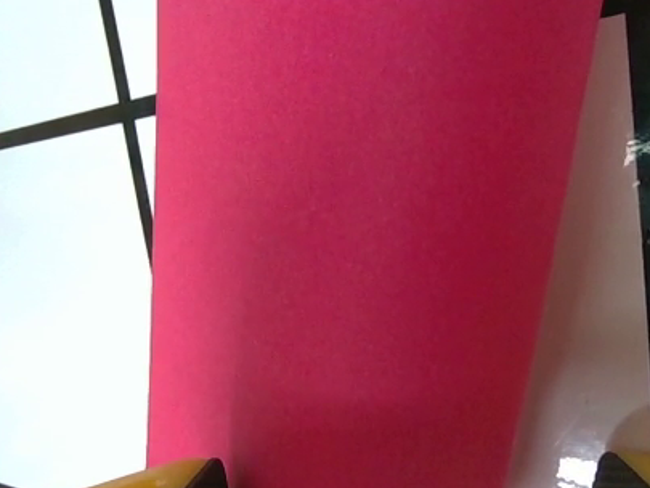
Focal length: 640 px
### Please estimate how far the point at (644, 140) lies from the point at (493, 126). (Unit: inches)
0.8

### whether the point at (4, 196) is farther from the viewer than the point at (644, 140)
Yes

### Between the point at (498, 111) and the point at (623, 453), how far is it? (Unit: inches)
2.0

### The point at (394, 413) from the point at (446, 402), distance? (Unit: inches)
0.3

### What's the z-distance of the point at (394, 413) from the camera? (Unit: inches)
3.3

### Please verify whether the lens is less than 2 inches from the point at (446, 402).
No

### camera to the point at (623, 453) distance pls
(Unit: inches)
3.2

